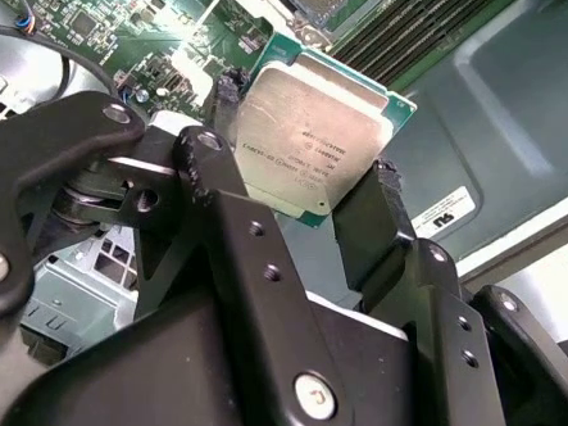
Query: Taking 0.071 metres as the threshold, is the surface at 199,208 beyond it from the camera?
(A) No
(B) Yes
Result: (B)
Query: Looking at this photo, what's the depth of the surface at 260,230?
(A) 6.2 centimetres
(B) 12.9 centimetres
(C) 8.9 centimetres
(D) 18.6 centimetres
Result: (C)
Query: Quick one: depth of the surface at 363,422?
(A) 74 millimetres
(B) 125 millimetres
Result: (A)
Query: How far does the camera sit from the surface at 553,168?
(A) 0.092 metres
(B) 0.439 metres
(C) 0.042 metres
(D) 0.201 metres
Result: (D)
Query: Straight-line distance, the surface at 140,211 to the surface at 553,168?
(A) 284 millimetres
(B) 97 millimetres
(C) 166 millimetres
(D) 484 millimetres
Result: (C)
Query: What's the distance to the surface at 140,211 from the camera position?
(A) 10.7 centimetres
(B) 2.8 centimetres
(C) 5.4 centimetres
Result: (A)
